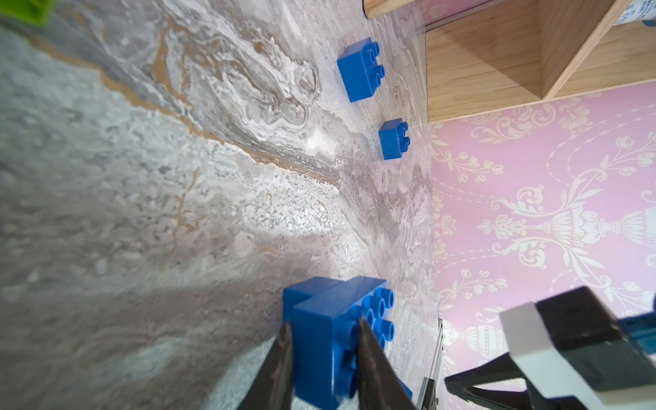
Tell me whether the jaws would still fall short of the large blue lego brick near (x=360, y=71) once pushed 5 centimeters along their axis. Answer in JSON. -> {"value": true}
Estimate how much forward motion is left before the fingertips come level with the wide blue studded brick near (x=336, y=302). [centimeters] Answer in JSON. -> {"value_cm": 0.6}
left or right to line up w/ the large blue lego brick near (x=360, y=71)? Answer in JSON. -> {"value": "right"}
